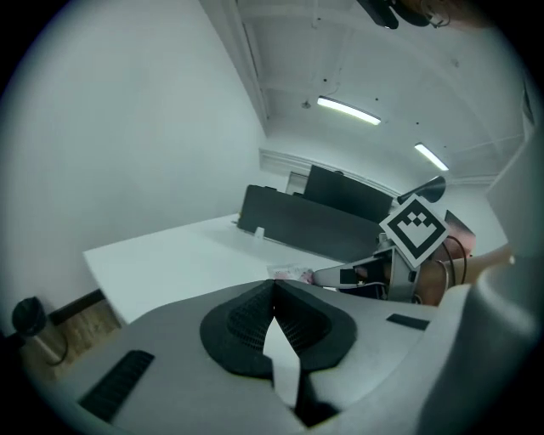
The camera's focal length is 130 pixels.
How far back from the lens is the point at x=266, y=260 (millimeters)?
444
The point at x=279, y=188 — depth (millimeters)?
3616
How far does the point at x=302, y=200 lie from the point of view of this shot (millimeters)?
594
Work out how far the point at x=245, y=118 is from the point at x=360, y=187. [millimeters]
2242
Camera-to-point at x=245, y=118 range (millimeters)?
1924
